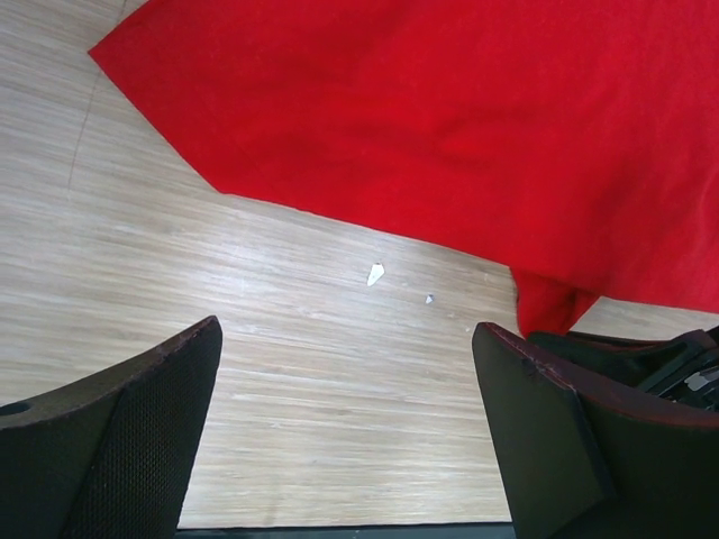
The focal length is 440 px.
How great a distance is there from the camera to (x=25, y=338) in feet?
0.783

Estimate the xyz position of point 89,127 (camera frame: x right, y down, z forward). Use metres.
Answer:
(-0.131, -0.070, 0.211)

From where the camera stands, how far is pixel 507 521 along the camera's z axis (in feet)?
1.439

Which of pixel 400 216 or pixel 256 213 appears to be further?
pixel 400 216

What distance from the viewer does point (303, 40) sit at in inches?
8.78

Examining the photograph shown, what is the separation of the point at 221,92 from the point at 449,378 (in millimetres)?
254

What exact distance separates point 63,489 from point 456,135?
0.833 ft

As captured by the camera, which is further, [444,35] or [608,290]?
[608,290]

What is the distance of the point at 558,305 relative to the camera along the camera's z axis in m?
0.340

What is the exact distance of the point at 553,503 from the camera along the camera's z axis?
90 mm

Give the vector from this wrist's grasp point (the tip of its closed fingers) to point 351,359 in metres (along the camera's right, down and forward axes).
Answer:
(-0.003, 0.043, 0.160)

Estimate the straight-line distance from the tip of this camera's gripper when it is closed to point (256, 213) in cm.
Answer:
12.7

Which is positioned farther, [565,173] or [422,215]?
[565,173]

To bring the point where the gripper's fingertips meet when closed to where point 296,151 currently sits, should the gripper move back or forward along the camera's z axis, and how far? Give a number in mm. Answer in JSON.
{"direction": "forward", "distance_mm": 93}

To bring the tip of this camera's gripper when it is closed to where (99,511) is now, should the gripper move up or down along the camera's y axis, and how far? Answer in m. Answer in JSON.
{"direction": "down", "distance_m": 0.023}

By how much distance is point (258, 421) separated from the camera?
30.5cm

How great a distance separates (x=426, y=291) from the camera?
0.306m

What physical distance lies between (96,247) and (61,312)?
0.043 meters

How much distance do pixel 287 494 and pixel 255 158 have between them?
254mm

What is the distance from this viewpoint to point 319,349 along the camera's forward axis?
29.8cm

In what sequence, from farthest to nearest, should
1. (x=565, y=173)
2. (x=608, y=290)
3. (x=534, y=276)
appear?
(x=608, y=290) → (x=534, y=276) → (x=565, y=173)

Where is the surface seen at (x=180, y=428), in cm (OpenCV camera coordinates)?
(-4.5, 3.9, 11.0)

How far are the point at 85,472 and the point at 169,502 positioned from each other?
0.039 m

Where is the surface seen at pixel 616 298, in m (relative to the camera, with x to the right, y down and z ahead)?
(0.208, 0.021, 0.356)

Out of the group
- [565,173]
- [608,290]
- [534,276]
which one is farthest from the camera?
[608,290]

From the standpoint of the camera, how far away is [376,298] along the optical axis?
0.296 m
